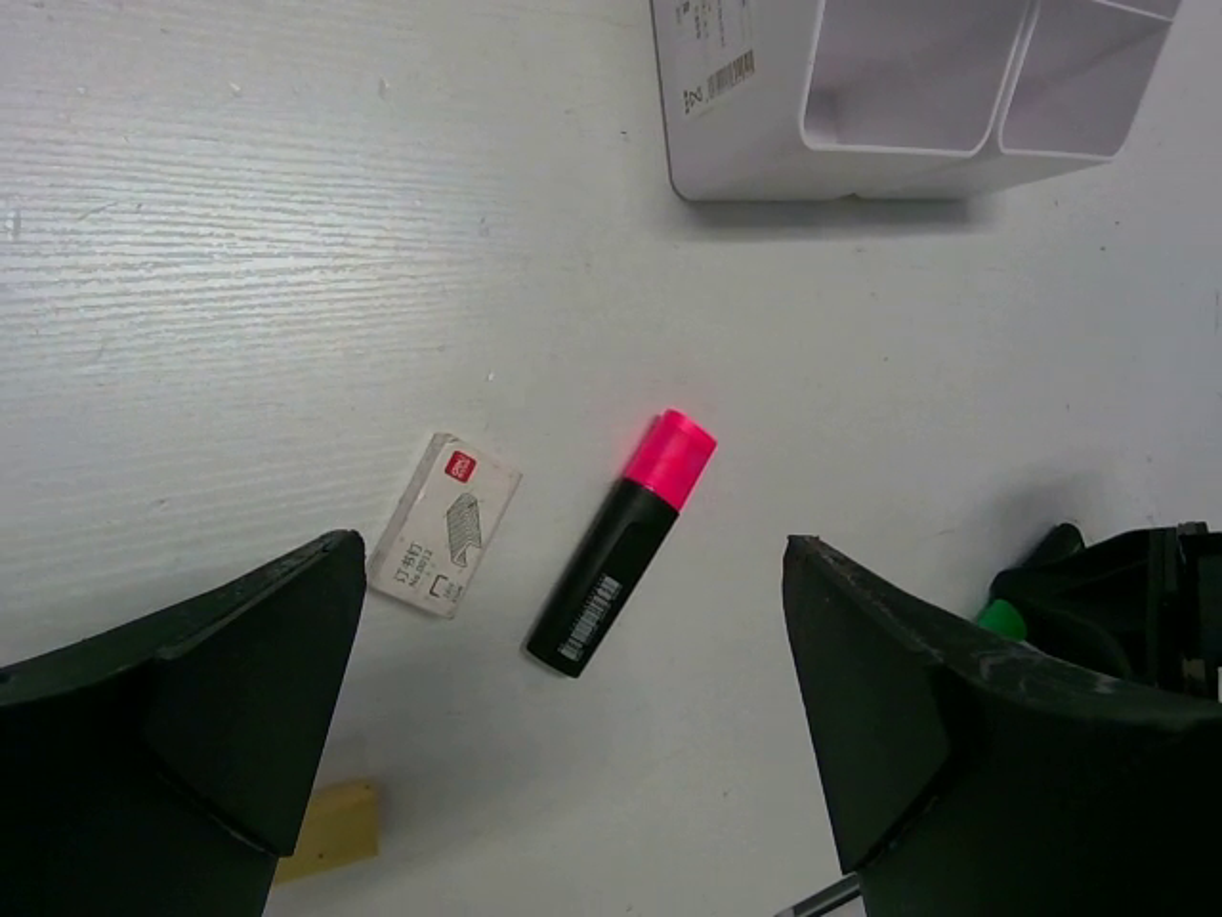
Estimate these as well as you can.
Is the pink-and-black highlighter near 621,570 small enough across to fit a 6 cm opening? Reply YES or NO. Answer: YES
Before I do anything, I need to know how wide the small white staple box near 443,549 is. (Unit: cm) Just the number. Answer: 3.2
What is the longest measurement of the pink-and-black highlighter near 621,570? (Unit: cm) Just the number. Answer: 10.4
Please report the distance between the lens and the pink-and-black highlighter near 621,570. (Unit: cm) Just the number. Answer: 27.6
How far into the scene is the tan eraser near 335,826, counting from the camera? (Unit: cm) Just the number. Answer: 23.3
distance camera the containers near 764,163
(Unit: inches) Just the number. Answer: 10.0
